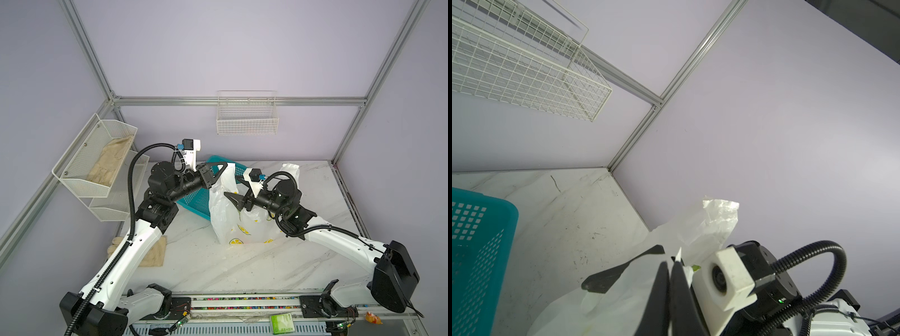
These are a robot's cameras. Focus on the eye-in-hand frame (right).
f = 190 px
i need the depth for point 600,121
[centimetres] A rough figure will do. ~68 cm
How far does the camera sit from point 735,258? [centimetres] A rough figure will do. ~15 cm
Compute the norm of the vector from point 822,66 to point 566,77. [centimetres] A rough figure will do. ~76 cm
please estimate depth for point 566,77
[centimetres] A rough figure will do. ~43 cm
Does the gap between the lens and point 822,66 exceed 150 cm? Nope
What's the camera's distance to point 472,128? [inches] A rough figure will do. ~16 in
